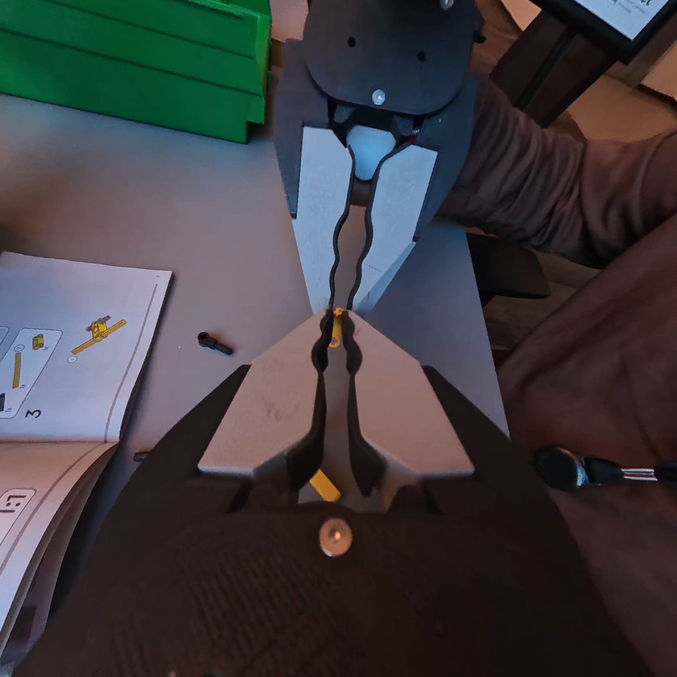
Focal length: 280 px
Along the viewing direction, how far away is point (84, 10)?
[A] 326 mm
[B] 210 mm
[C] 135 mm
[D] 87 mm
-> B
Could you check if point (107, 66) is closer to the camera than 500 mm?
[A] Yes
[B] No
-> A
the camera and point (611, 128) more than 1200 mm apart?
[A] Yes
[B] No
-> A
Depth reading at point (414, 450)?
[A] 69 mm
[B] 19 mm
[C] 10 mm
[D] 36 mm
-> A
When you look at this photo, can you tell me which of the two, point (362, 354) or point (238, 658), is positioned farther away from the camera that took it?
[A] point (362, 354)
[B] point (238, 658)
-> A
